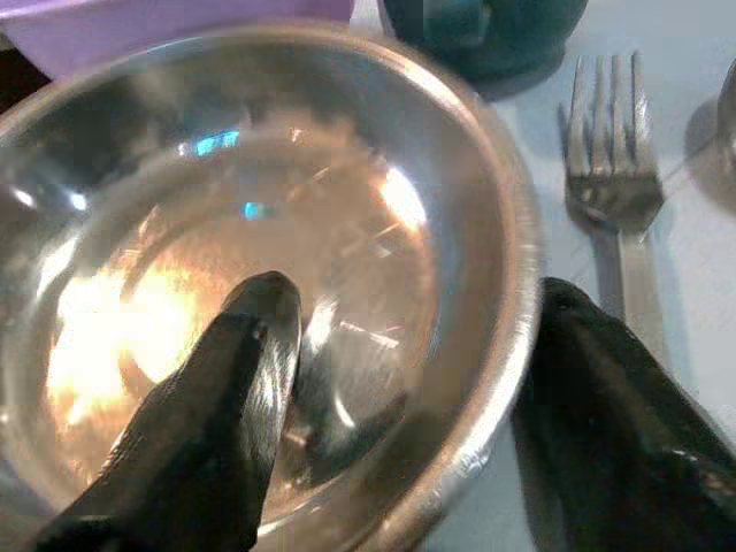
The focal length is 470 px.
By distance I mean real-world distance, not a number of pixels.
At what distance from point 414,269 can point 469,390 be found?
4.9 centimetres

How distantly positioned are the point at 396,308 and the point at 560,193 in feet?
0.184

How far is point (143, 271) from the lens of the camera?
5.48 inches

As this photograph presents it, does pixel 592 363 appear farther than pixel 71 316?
No

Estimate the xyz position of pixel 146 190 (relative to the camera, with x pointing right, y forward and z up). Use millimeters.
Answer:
(-73, 151, 26)

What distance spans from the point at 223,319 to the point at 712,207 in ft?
0.390

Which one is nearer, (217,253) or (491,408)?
(491,408)

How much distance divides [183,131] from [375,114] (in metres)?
0.064

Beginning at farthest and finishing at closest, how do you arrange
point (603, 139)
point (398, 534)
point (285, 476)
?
point (603, 139) → point (285, 476) → point (398, 534)

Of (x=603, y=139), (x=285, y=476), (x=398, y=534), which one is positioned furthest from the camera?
(x=603, y=139)

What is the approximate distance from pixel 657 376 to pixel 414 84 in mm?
85

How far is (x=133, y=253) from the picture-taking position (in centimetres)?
14.3

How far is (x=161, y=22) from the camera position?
5.39 inches

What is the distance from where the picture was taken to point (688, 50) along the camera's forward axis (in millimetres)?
152

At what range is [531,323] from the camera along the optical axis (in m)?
0.075

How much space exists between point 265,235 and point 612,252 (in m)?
0.094

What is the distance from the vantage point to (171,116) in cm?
14.7

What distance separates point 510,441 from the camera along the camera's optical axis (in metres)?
0.090

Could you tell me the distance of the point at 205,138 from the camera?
0.152 metres

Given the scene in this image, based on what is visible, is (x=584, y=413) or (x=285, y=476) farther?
(x=285, y=476)

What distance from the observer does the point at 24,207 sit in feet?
0.445

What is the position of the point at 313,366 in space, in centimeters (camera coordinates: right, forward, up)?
(-1.3, 11.0, -2.3)

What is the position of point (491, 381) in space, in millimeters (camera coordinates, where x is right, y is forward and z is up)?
(19, 72, -17)
